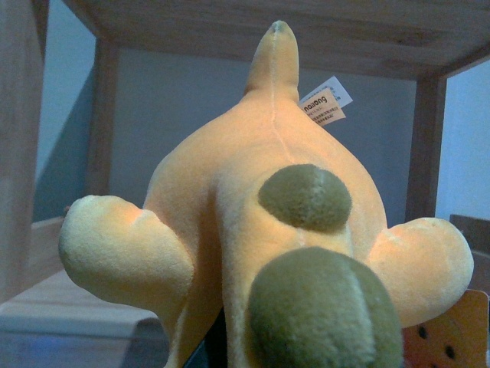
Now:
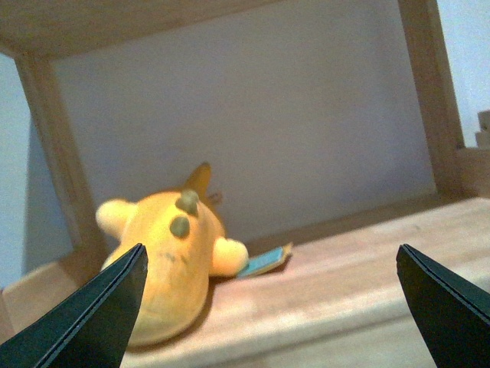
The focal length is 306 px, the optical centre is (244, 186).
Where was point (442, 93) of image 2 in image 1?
[428, 186]
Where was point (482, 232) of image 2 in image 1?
hidden
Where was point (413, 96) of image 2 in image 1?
[405, 181]
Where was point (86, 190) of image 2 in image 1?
[109, 164]
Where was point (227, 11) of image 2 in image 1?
hidden
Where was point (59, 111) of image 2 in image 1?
[112, 90]
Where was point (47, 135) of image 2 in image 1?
[96, 107]
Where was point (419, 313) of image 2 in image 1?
on the gripper
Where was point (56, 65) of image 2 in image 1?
[123, 52]
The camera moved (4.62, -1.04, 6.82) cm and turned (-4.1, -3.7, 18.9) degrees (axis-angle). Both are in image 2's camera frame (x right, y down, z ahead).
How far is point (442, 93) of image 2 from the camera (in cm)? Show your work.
Match in image 1: (428, 186)
Lens distortion: small
Corrected for the turn = (428, 186) rotated by (4.1, 3.7, -18.9) degrees = (443, 98)
Disparity in y = 98 - 93 = 5 px, too small to triangulate
Depth ~ 48.5 cm
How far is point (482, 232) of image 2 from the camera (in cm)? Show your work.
Match in image 1: hidden, so can't triangulate
Depth ~ 34.4 cm
